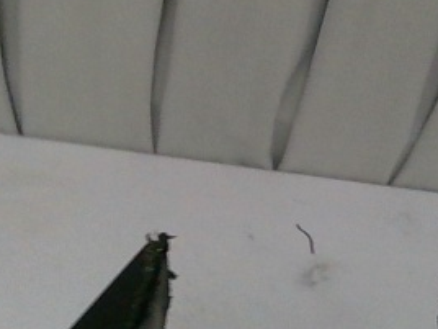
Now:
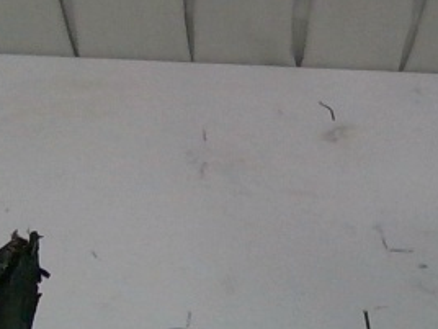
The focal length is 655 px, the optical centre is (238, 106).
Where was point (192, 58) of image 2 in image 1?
[154, 150]
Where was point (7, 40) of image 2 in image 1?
out of view
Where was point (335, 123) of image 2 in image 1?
[314, 258]
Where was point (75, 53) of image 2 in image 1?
[19, 131]
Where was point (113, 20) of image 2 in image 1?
[66, 101]
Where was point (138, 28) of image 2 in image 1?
[94, 113]
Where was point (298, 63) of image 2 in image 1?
[275, 166]
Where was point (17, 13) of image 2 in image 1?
out of view
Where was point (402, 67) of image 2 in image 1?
[392, 182]
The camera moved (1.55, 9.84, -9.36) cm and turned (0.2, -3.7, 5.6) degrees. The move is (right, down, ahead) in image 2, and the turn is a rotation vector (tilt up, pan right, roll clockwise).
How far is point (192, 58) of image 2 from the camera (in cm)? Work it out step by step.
In image 1: (154, 150)
Lens distortion: small
With the camera's turn undone = (154, 150) rotated by (-0.2, 3.7, -5.6) degrees = (201, 158)
Disparity in y = 158 - 58 = 100 px
Pixels from centre = 158 - 106 = 52 px
Depth = (focal length * move down - pixels from centre * move ahead) / disparity = (655 * 9.84 - 52 * (-9.36)) / 100 = (6445.2 - (-486.72)) / 100 = 6931.92 / 100 = 69.3 cm
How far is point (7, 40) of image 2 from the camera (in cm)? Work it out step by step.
In image 1: out of view, so can't triangulate
Depth by eye ≈ 69.1 cm
